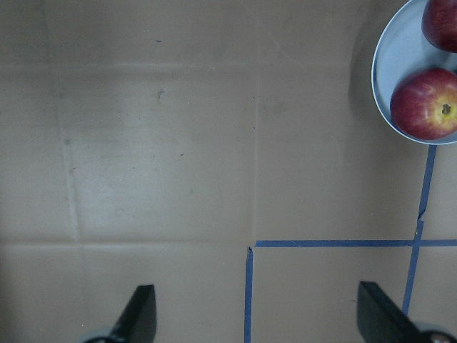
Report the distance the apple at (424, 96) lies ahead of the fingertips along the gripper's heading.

7.8 inches

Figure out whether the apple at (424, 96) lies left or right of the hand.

Right

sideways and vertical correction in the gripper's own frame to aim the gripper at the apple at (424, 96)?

7.6 inches right; 4.7 inches up

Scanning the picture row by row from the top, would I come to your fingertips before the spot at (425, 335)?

Yes

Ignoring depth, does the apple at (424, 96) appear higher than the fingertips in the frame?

Yes

